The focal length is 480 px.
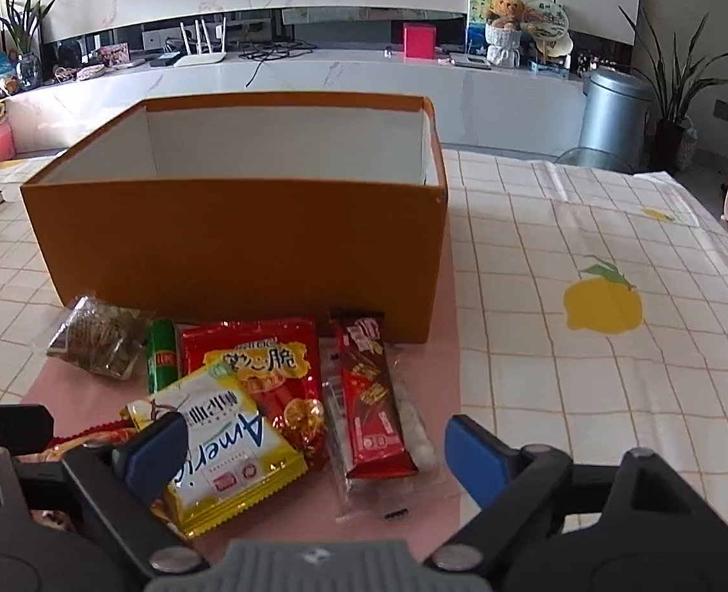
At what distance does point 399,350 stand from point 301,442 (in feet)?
0.34

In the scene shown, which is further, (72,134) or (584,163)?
(72,134)

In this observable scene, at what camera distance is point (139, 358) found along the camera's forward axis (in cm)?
29.2

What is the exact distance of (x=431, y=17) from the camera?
163.6 cm

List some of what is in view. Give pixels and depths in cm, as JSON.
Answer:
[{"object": "checked tablecloth", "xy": [614, 324], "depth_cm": 34.0}, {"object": "red bag", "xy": [255, 369], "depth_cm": 26.5}, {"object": "red bar", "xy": [371, 420], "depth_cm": 23.4}, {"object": "yellow-white packet", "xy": [223, 452], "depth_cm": 21.4}]

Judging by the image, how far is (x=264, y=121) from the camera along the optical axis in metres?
0.43

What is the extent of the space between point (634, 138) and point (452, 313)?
143.7 centimetres

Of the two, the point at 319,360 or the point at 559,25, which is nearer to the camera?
the point at 319,360

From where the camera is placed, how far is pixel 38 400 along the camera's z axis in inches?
10.28

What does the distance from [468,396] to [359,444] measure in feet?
0.30

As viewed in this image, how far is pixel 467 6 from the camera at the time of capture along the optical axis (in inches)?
61.53

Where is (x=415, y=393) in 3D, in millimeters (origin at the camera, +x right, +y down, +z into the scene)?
(32, 59, 287)

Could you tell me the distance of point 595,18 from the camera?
150.8 centimetres

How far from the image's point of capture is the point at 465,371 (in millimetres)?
302

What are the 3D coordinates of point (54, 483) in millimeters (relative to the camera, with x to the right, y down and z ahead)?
(-57, 35, 71)

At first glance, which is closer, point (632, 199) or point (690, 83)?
point (632, 199)

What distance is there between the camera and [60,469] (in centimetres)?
7.5

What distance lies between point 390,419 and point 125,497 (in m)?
0.18
